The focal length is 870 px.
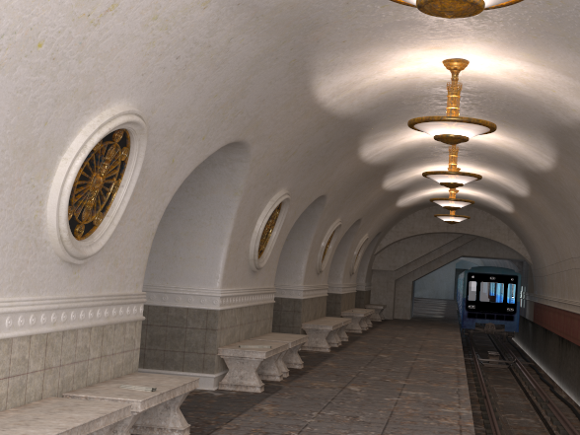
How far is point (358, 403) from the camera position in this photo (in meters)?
10.3

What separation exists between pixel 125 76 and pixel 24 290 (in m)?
1.61

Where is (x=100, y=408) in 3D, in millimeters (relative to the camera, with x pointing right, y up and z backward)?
(-1279, -1294, -6041)

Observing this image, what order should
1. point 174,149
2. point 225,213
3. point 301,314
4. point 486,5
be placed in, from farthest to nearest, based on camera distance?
point 301,314 → point 225,213 → point 174,149 → point 486,5

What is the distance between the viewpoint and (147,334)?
36.0ft

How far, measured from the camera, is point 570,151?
40.6 feet

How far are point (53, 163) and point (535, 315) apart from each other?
24559 millimetres

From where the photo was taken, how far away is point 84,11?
5200mm

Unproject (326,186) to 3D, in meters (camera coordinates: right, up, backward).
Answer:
(0.61, 0.52, -14.83)

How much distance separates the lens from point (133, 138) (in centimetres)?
678

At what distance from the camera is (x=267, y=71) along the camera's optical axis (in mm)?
8213

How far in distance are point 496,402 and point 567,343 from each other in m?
3.06

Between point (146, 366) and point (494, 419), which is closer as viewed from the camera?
point (146, 366)

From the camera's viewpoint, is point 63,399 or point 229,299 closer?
point 63,399

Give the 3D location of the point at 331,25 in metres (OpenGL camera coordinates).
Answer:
(0.38, 1.74, -7.89)

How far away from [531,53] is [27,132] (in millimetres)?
5484

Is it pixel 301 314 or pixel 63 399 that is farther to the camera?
pixel 301 314

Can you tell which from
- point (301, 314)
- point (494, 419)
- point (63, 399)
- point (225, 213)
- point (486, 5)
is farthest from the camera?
point (301, 314)

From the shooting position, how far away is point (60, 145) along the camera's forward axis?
591 centimetres

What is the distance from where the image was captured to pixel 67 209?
612cm

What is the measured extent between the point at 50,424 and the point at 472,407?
1336cm

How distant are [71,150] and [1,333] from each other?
128cm

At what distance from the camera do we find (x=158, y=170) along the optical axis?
7.71m
